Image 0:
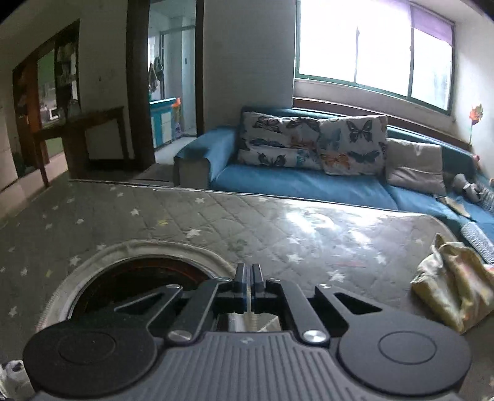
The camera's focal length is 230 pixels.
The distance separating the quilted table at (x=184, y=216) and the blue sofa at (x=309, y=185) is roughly 0.98m.
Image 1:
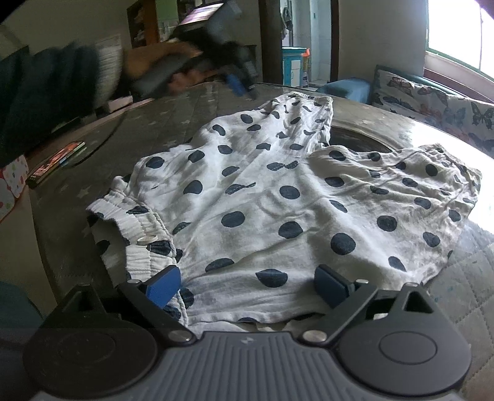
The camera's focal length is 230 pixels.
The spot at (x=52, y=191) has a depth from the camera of 0.28m.
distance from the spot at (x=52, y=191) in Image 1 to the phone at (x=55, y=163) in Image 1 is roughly 0.13m
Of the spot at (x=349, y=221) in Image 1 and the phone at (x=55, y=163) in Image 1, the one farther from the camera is the phone at (x=55, y=163) in Image 1.
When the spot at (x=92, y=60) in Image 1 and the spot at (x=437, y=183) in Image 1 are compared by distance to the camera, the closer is the spot at (x=92, y=60) in Image 1.
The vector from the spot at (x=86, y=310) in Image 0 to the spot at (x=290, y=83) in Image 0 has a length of 1.91m.
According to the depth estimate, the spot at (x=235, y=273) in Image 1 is 0.15m from the camera.
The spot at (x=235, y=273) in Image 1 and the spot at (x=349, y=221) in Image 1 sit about 0.11m from each other.
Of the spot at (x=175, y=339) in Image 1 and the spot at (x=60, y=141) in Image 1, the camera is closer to the spot at (x=175, y=339) in Image 1.
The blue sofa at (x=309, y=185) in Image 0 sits 1.28m from the camera.
